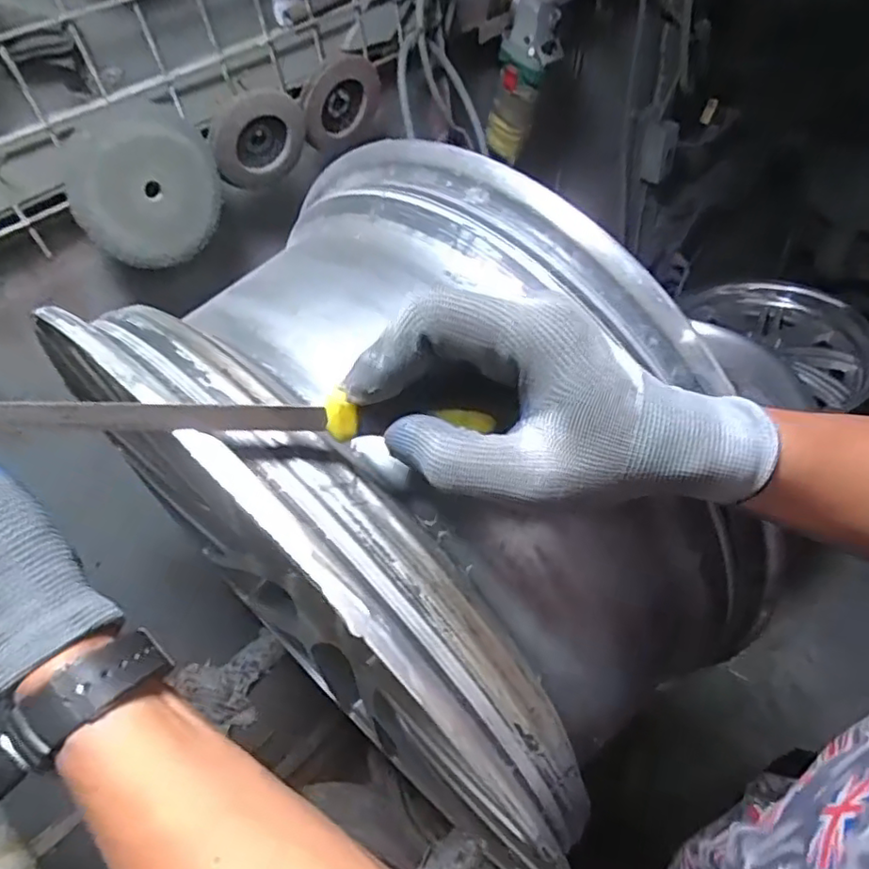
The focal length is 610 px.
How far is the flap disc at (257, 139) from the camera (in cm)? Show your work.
Edge pixels: (258, 89), (258, 190)
True span ≈ 9.5 cm
Span in pixels = 190 - 89 = 101 px
Distance from the camera = focal length × true span / span in pixels = 610 × 9.5 / 101 = 57.4 cm
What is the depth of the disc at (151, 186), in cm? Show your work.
Edge pixels: (141, 101), (141, 269)
True span ≈ 14.8 cm
Span in pixels = 269 - 101 = 168 px
Distance from the camera = focal length × true span / span in pixels = 610 × 14.8 / 168 = 53.7 cm
